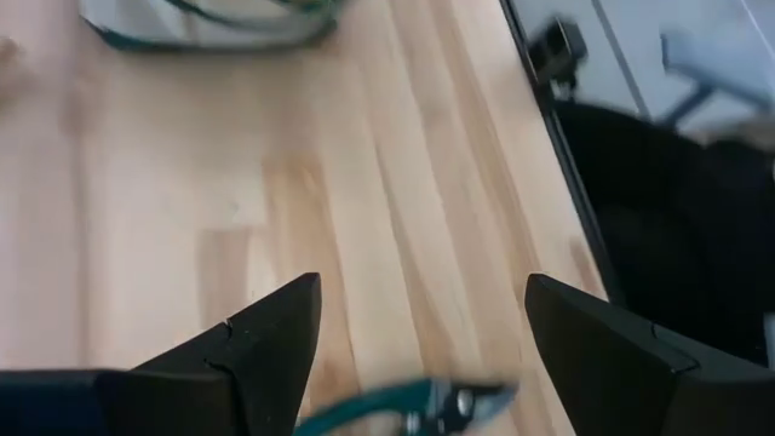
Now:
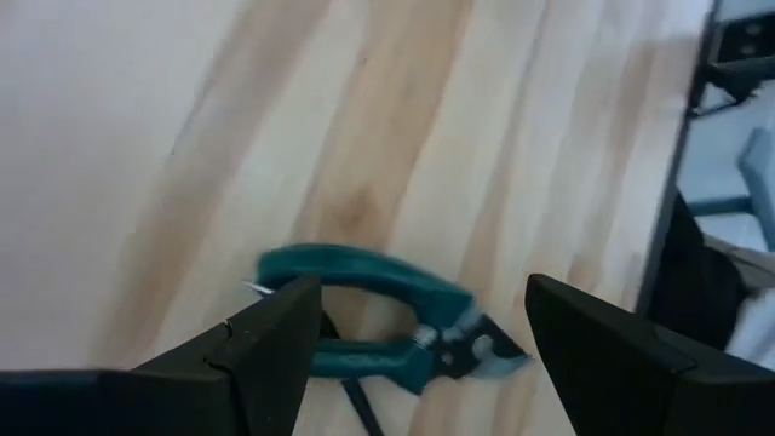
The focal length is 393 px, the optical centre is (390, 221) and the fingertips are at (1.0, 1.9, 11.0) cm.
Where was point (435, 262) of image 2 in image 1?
[399, 369]
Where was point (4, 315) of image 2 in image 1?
out of view
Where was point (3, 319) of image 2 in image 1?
out of view
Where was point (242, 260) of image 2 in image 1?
out of view
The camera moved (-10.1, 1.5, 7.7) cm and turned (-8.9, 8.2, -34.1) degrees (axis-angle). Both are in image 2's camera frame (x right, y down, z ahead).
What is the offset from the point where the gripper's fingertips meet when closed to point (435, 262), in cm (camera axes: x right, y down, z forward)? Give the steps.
In image 1: (399, 369)
Lens distortion: small
Corrected for the turn = (399, 369) rotated by (8.9, -8.2, 34.1) degrees = (281, 272)
Shift in x = 281 - 435 = -154 px
Pixels from centre = 281 - 390 = -109 px
Depth = (focal length * move right - pixels from centre * move ahead) / shift = (393 * (-10.1) - (-109) * 7.7) / (-154) = (-3969.3 - (-839.3)) / (-154) = -3130 / (-154) = 20.3 cm
Right of the camera = (x - centre x) * depth / focal length = (435 - 390) * 20.3 / 393 = 2.3 cm
Down from the camera = (y - centre y) * depth / focal length = (262 - 221) * 20.3 / 393 = 2.1 cm
Offset = (right, down, depth) - fingertips = (2.3, 2.1, 20.3) - (1.0, 1.9, 11.0) = (1.3, 0.2, 9.3) cm
Between the fingers? no
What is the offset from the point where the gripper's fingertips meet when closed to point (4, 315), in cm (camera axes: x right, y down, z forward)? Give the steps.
In image 1: out of view, so can't triangulate
Estimated depth: about 11.3 cm
Right of the camera: about -11.3 cm
Down from the camera: about 2.7 cm
Offset = (right, down, depth) - fingertips = (-11.3, 2.7, 11.3) - (1.0, 1.9, 11.0) = (-12.3, 0.8, 0.3) cm
Between the fingers? no
